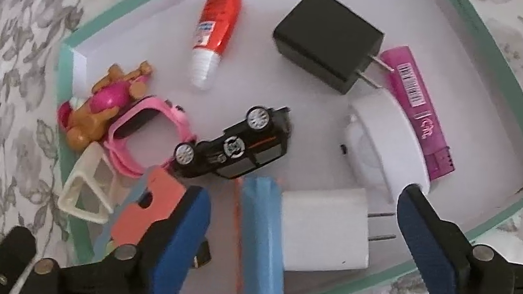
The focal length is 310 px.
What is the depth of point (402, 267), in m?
0.140
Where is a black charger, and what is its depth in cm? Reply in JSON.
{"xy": [321, 35], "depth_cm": 16.6}
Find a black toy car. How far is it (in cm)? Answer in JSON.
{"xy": [254, 142], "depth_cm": 15.2}
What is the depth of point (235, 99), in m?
0.192
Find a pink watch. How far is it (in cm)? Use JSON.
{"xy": [126, 124], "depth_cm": 17.9}
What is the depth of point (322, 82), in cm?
18.7
